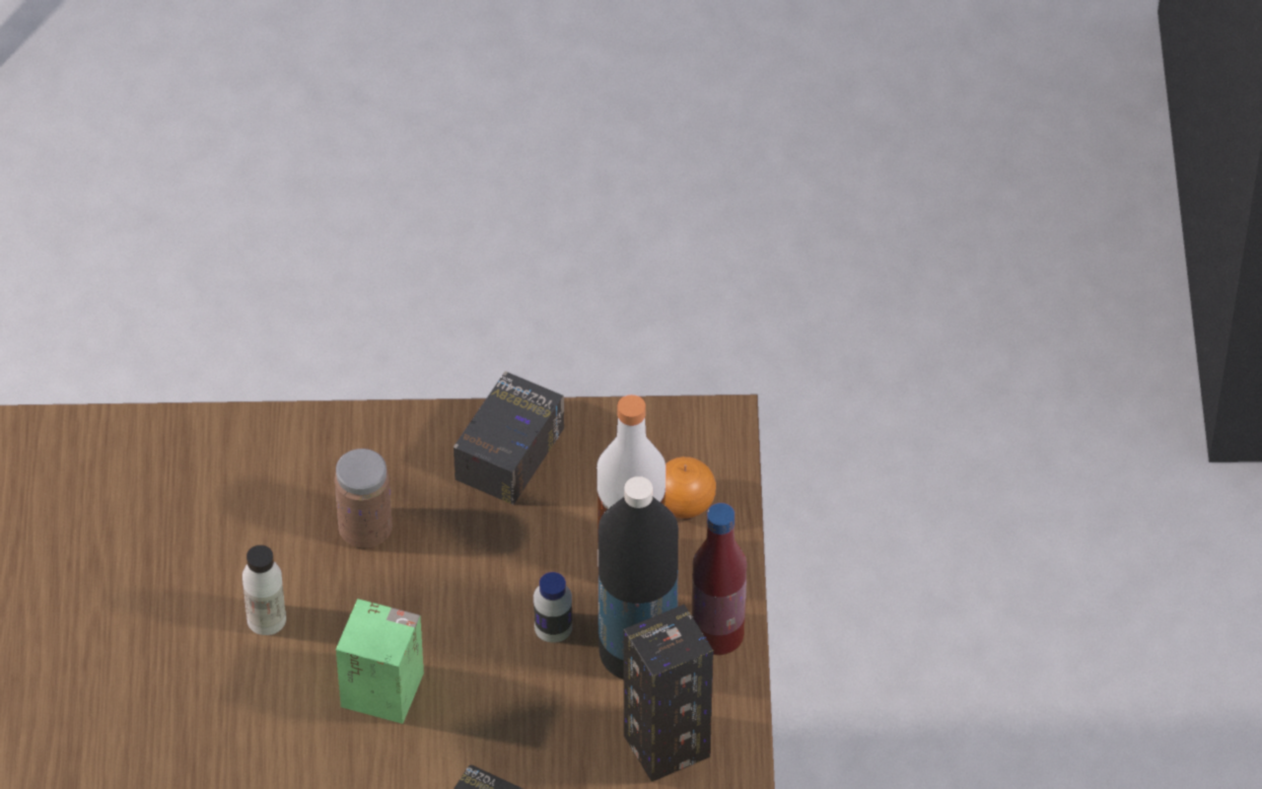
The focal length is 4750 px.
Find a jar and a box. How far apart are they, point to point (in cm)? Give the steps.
Jar: at (363, 498), depth ≈ 536.4 cm
Box: at (667, 692), depth ≈ 512.6 cm
Difference in the image plane ≈ 39.8 cm
Depth difference = 536.4 − 512.6 = 23.8 cm
Distance = √(difference in the image plane² + depth difference²) = √(39.8² + 23.8²) = 46.4 cm
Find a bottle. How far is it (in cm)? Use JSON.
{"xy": [263, 592], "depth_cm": 530.5}
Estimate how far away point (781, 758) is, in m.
6.224
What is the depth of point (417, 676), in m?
5.313
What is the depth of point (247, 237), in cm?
675.2
